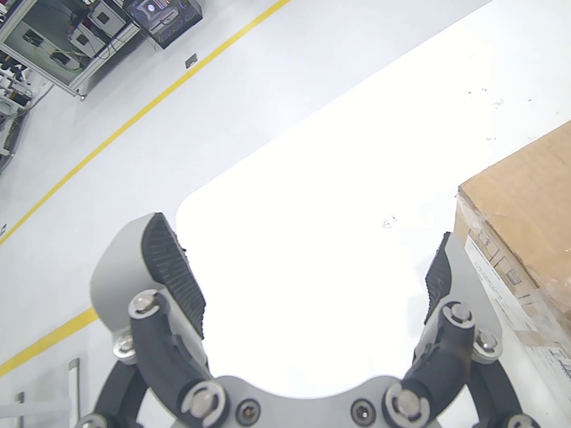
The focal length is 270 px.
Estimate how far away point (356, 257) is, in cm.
41.4
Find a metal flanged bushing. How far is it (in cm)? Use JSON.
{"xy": [406, 411], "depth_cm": 5.8}
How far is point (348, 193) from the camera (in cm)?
45.0
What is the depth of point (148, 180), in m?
1.78
